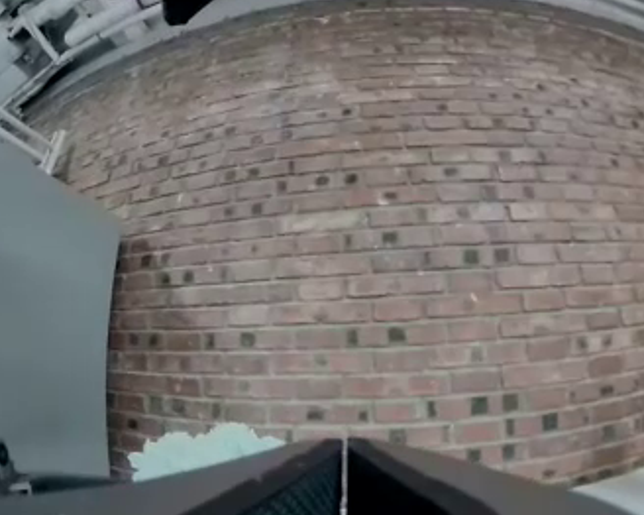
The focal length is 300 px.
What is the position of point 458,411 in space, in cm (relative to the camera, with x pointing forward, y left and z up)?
(57.0, -30.4, -34.4)

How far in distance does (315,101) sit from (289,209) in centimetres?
39.2

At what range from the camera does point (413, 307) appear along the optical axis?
0.664 metres

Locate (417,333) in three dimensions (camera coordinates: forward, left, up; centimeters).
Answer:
(64.4, -21.8, -17.3)

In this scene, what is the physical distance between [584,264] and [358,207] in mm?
622

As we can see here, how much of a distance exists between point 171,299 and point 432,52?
3.846 feet

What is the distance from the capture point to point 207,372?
2.327 ft

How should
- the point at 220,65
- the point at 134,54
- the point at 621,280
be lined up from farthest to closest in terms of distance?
1. the point at 134,54
2. the point at 220,65
3. the point at 621,280

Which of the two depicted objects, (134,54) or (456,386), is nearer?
(456,386)

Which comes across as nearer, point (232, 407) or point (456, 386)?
point (456, 386)

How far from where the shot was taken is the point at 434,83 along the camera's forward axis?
85.9cm

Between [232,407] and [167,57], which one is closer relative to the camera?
[232,407]

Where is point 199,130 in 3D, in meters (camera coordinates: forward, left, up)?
(0.965, 0.423, 0.438)

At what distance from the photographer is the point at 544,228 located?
0.657 meters

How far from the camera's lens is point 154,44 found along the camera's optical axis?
1267 mm

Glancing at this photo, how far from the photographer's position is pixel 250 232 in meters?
0.803

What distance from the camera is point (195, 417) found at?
679 millimetres

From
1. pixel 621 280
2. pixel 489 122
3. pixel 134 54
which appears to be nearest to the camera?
pixel 621 280

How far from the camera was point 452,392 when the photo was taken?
23.12 inches

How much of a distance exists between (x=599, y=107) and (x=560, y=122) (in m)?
0.236

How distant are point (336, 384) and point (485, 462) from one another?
39.4cm

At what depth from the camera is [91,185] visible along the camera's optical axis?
1.013 metres

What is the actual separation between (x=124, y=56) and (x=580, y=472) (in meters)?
2.467
